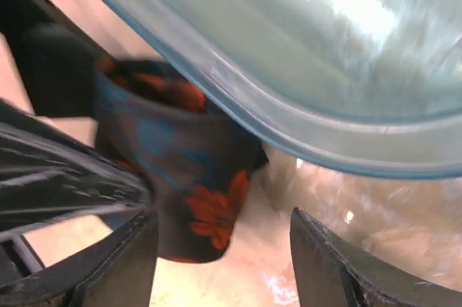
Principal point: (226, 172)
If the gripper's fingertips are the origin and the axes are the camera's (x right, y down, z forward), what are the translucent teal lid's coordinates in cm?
(6.5, -7.0, 1.8)

